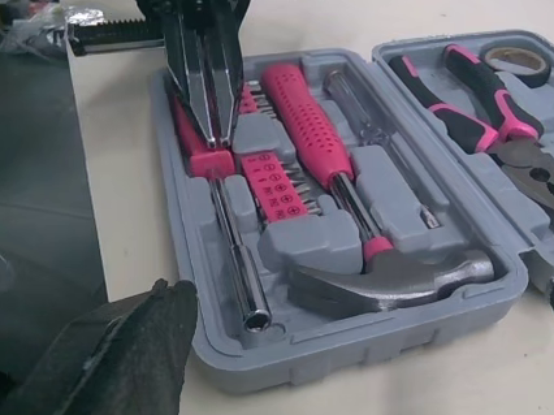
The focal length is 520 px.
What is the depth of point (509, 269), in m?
0.185
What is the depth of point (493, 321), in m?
0.185
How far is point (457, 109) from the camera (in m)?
0.265
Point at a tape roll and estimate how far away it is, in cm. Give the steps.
Position in the image: (527, 64)
Edge pixels: (490, 48), (549, 77)
Apparent span = sqrt((549 - 490)**2 + (77 - 48)**2) = 66 px
Physical span ~ 4.3 cm
Depth = focal length * physical span / apparent span = 520 * 4.3 / 66 = 33.9 cm
